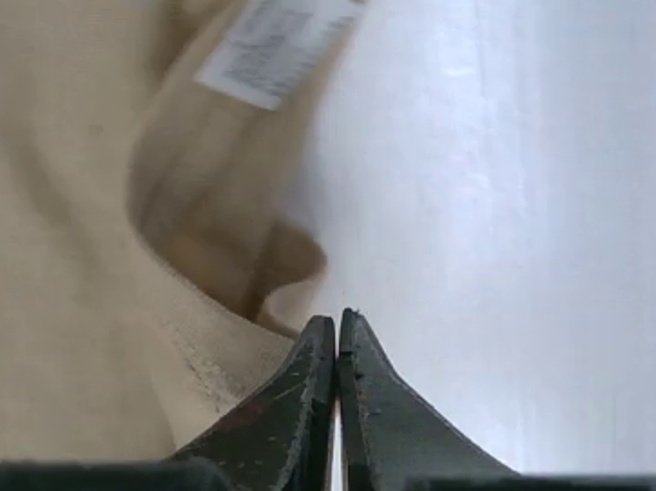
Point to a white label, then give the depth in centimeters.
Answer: column 276, row 55, 16.1 cm
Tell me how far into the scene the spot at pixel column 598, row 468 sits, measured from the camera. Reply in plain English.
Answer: The range from the camera to the spot at pixel column 598, row 468 is 22.8 cm.
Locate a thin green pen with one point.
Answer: This image doesn't seem to have a thin green pen in it.
